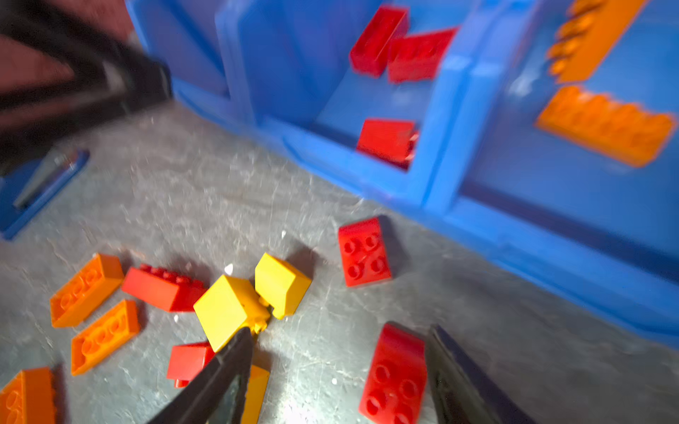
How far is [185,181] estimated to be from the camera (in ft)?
0.916

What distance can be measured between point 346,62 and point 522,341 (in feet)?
0.859

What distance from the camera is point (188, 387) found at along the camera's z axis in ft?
0.211

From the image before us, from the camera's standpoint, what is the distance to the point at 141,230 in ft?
0.891

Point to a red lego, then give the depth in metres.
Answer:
(395,375), 0.142 metres

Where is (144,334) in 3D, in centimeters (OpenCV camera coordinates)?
(-17.9, 11.3, 22.3)

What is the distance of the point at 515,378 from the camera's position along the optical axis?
138 millimetres

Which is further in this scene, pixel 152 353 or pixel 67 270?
pixel 67 270

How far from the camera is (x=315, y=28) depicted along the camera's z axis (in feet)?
0.666

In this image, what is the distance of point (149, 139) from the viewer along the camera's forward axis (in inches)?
12.98

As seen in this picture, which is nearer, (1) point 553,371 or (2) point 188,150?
(1) point 553,371

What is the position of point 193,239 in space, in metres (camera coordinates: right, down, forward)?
(-0.145, 0.033, 0.245)

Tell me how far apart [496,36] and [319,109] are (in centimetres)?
17.6

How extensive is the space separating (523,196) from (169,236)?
32.6 centimetres

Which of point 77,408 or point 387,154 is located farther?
point 77,408

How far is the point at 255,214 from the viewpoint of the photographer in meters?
0.233

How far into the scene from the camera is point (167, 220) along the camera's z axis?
0.266 metres

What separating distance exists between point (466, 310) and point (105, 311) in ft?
1.106
